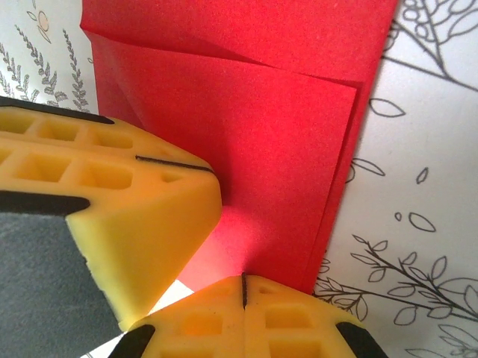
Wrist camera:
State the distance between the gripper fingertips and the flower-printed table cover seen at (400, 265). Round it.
0.05 m

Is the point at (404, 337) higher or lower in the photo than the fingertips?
lower

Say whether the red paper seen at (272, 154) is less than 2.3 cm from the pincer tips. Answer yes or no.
no

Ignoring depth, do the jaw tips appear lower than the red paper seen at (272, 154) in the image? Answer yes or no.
yes

